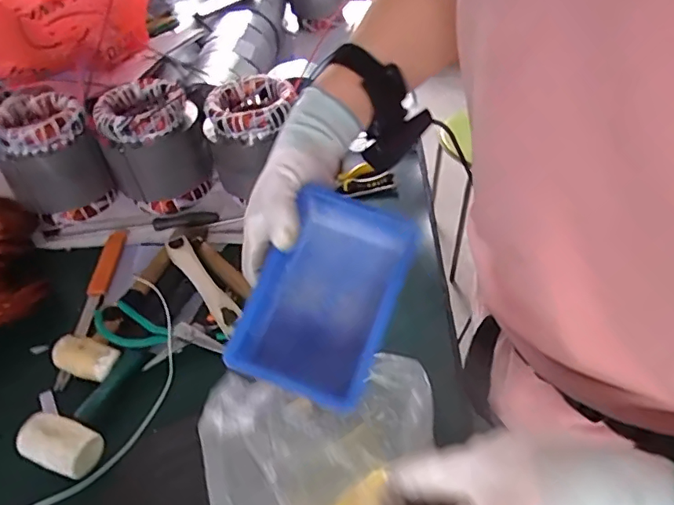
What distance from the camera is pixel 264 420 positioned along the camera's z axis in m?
0.375

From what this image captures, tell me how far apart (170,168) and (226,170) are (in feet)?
0.331

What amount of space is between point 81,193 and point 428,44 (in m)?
0.679

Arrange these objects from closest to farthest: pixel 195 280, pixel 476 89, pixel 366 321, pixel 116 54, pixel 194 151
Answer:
pixel 476 89, pixel 366 321, pixel 195 280, pixel 194 151, pixel 116 54

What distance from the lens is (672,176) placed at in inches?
8.01

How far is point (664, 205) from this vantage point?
0.689 ft

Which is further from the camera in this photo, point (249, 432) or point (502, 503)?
point (249, 432)

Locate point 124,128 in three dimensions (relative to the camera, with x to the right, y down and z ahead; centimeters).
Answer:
(-31.8, -18.5, 77.5)

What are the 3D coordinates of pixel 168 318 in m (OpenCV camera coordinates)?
(-0.228, 0.089, 0.698)

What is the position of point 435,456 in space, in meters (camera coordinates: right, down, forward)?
(0.057, 0.119, 0.297)

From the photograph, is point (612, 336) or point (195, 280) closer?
point (612, 336)

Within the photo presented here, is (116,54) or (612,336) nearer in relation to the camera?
(612,336)

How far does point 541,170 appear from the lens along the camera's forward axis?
0.268m

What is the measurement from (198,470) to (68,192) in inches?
21.47

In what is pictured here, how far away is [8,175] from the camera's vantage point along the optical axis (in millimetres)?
831

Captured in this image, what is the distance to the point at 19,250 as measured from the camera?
2.686 ft

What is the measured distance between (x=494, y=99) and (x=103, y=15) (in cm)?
84.9

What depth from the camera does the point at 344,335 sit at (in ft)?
1.313

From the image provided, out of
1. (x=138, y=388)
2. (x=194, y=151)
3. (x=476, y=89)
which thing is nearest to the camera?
(x=476, y=89)

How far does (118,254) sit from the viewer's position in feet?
2.657

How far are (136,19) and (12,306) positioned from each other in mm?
597

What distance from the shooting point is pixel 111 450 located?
57.6cm

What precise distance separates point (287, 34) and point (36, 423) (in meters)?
1.180
